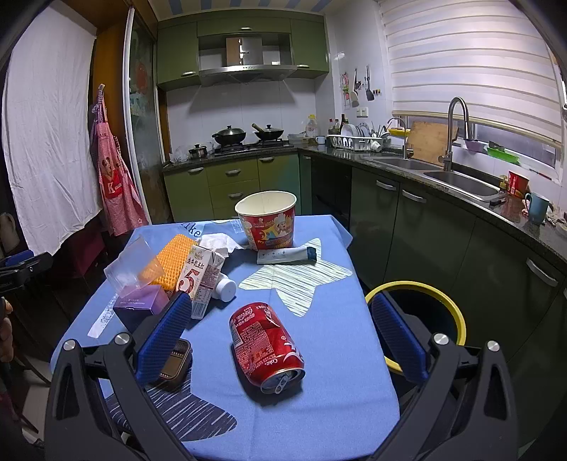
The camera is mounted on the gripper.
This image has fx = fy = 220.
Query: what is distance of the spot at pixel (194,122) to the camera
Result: 2.013 m
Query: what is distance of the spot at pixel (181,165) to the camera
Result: 1.702 m
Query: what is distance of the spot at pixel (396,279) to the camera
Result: 0.972 m
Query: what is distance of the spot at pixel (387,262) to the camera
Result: 1.027 m
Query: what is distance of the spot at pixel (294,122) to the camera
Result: 2.316 m
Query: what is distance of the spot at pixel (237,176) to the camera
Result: 1.898 m
